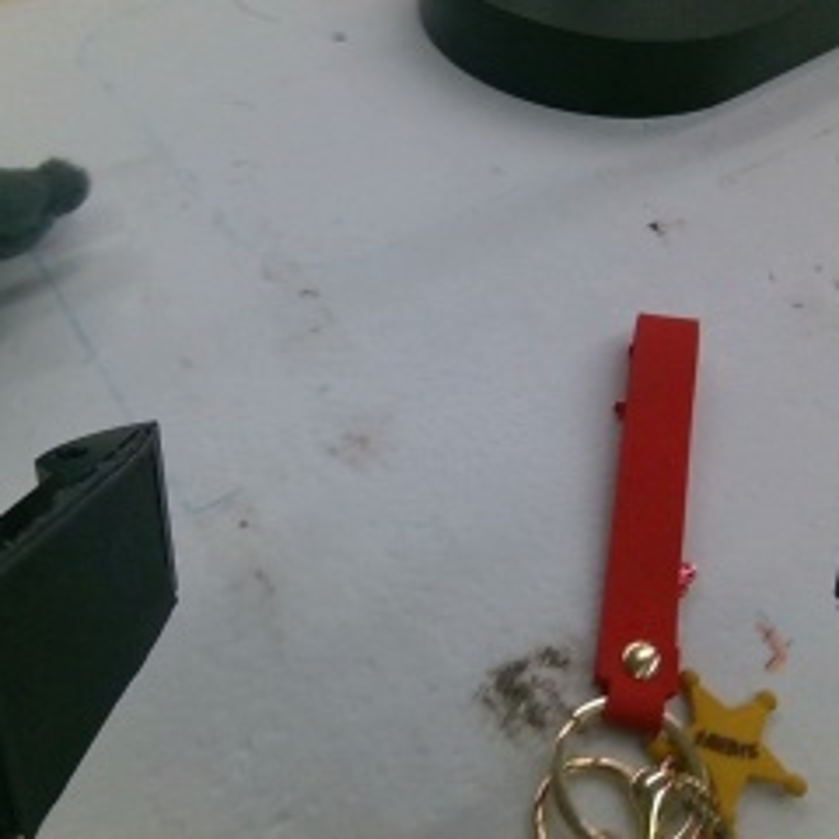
Q: With the gripper camera fixed, should the red strip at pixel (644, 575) be shifted right or left to centre it horizontally?
A: Left.
Q: Is a finger opening of 0.027 m too small for the red strip? Reply YES or NO.
A: NO.
